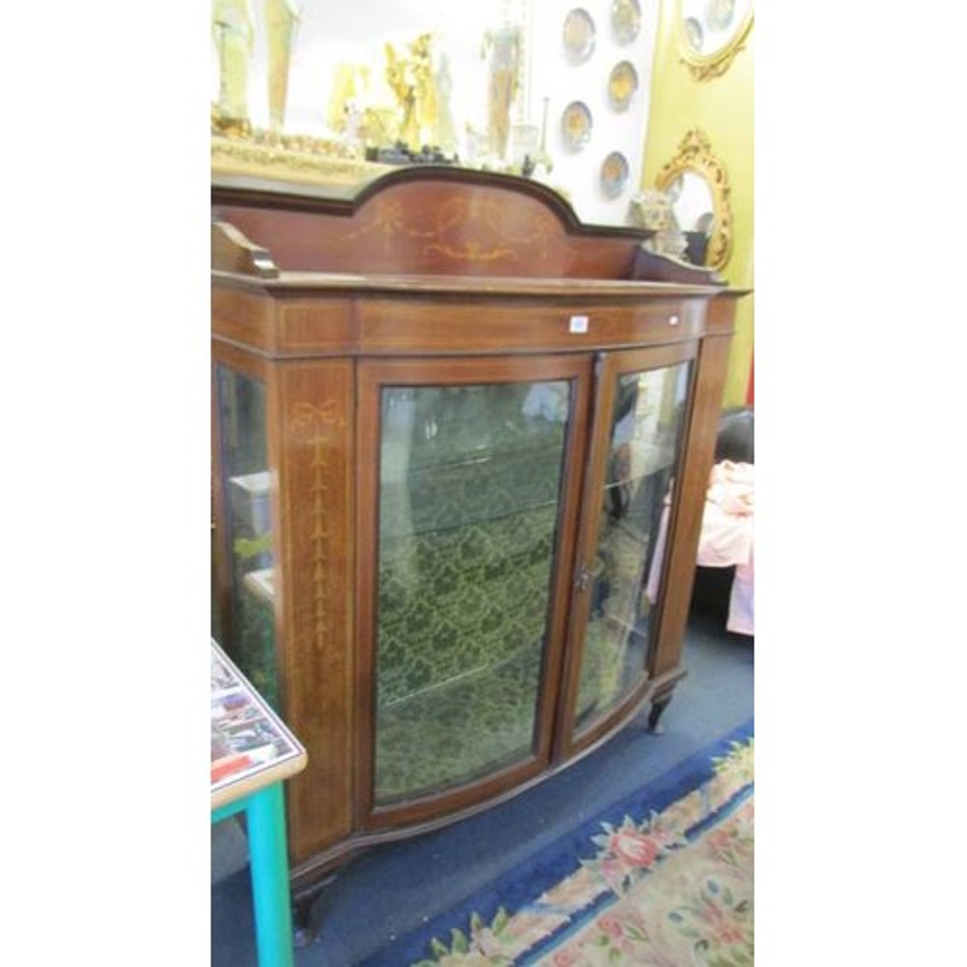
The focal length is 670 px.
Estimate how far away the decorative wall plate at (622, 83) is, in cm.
307.6
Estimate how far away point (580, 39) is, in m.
2.797
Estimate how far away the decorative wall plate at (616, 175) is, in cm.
317.4
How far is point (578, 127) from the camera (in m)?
2.930
